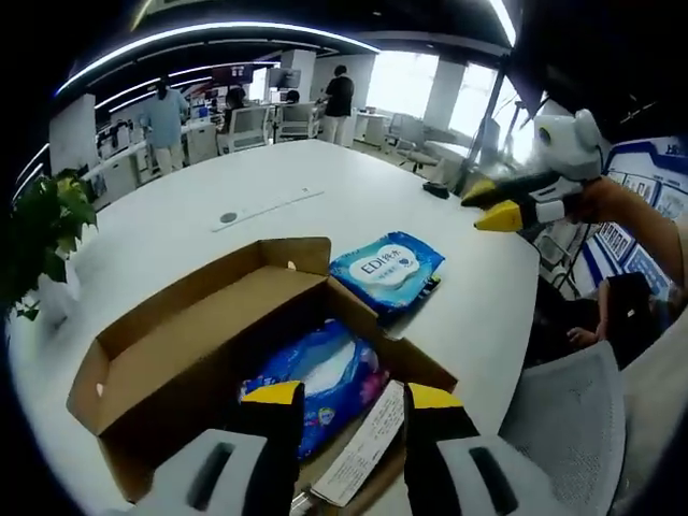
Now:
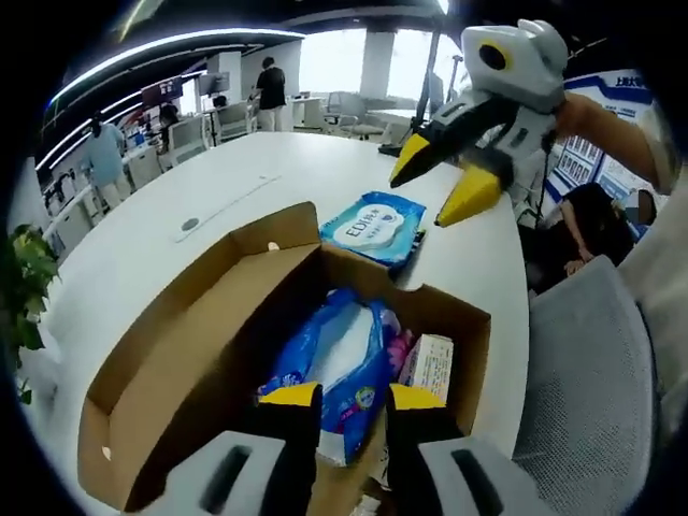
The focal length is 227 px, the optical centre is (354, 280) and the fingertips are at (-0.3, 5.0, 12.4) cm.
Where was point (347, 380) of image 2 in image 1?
[316, 397]
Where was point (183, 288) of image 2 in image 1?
[205, 278]
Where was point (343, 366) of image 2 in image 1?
[317, 384]
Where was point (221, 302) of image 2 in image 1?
[234, 303]
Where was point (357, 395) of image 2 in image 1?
[320, 411]
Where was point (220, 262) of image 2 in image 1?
[244, 265]
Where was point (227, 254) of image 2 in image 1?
[251, 259]
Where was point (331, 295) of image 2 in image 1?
[328, 322]
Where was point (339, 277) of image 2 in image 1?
[336, 311]
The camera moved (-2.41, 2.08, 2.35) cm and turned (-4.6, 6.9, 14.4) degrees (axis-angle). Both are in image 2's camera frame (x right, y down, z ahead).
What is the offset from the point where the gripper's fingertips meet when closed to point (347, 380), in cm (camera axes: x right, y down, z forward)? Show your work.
Match in image 1: (316, 397)
Lens distortion: small
Without the rotation = (316, 397) rotated by (4.6, -6.9, -14.4) degrees = (317, 386)
Parallax in x = 317 - 347 = -30 px
Pixels from centre = 317 - 354 = -37 px
Depth = (focal length × move right - pixels from centre × move ahead) / parallax = (227 × (-2.41) - (-37) × 2.35) / (-30) = (-547.07 - (-86.95)) / (-30) = -460.12 / (-30) = 15.3 cm
Right of the camera ≈ -0.5 cm
Down from the camera ≈ 7.2 cm
From the fingertips = (right, down, depth) - fingertips = (-0.5, 7.2, 15.3) - (-0.3, 5.0, 12.4) = (-0.2, 2.2, 2.9) cm
Between the fingers? no
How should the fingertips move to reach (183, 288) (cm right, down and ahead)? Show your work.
Match in image 1: (205, 278)
Lens distortion: too large to triangulate
Depth by eye ≈ 21.1 cm
Right of the camera ≈ -20.1 cm
Down from the camera ≈ 0.9 cm
From the fingertips = (right, down, depth) - fingertips = (-20.1, 0.9, 21.1) - (-0.3, 5.0, 12.4) = (-19.8, -4.1, 8.7) cm
Between the fingers? no
